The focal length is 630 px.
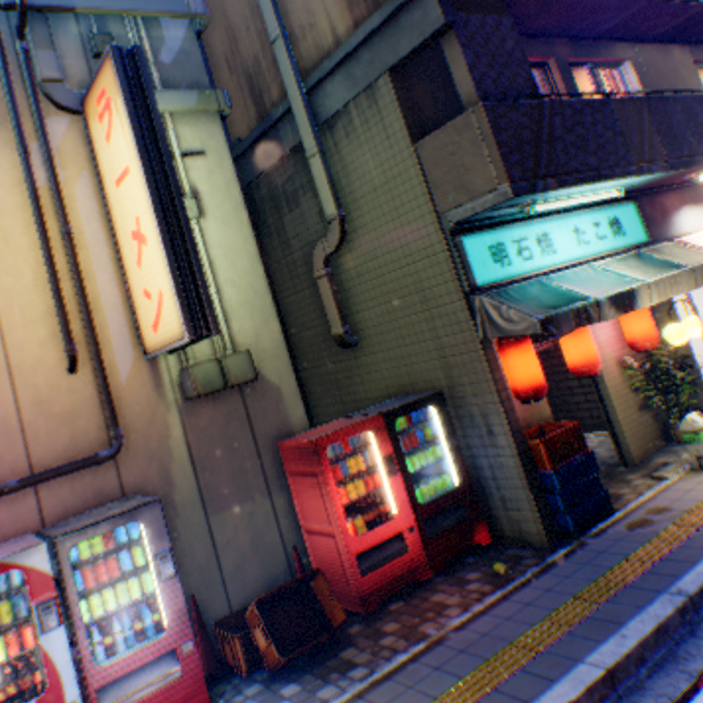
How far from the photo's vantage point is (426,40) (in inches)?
314

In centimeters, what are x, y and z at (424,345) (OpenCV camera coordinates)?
(97, -15, 943)

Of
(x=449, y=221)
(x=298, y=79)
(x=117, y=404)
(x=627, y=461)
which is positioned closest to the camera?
(x=117, y=404)

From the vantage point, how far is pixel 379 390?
1043cm

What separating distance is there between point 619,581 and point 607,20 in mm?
9487

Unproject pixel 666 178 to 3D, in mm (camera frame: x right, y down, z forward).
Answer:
(5024, -2914, 10962)

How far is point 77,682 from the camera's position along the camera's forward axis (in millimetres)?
5908

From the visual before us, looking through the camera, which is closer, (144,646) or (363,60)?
(144,646)

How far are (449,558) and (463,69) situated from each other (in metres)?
6.30

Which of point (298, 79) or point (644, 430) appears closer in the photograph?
point (298, 79)

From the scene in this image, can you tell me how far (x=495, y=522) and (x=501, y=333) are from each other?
263 centimetres

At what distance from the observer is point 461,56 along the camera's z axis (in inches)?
311

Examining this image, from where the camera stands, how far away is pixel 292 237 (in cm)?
1117

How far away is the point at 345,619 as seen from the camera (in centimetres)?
743

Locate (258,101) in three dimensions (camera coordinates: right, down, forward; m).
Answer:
(-1.70, -4.60, 10.93)

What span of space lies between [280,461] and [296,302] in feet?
12.4

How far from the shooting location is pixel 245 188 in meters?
11.9

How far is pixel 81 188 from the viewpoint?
24.4ft

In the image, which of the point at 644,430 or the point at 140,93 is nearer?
the point at 140,93

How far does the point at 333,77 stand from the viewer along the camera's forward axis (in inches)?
367

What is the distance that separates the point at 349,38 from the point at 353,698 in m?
8.05

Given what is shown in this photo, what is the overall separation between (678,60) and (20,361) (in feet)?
48.0

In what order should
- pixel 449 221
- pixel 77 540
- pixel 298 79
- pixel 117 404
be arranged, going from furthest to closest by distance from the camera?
pixel 298 79
pixel 449 221
pixel 117 404
pixel 77 540
